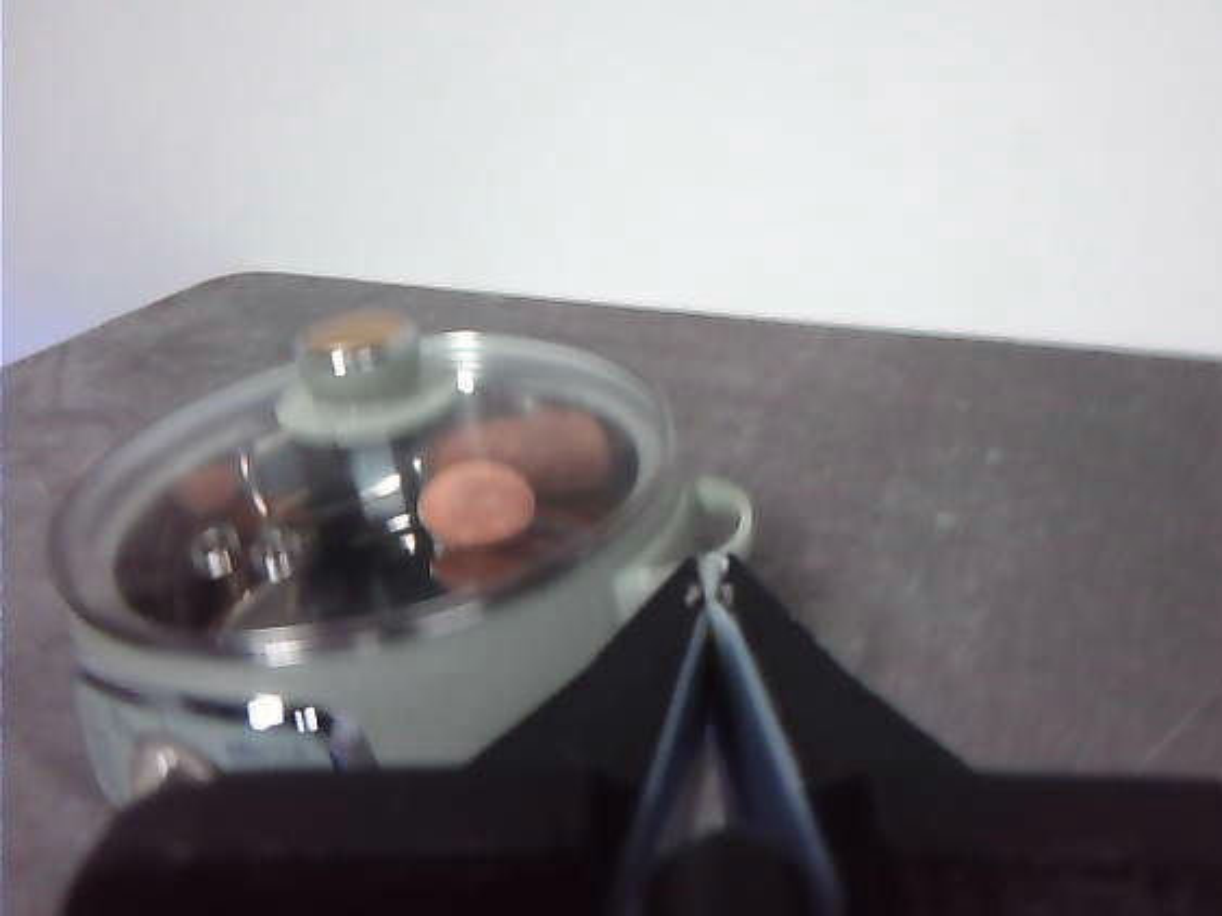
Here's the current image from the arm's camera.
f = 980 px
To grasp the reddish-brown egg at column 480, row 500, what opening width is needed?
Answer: Probably around 5.8 centimetres.
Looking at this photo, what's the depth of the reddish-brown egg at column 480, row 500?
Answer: Looks like 49.9 centimetres.
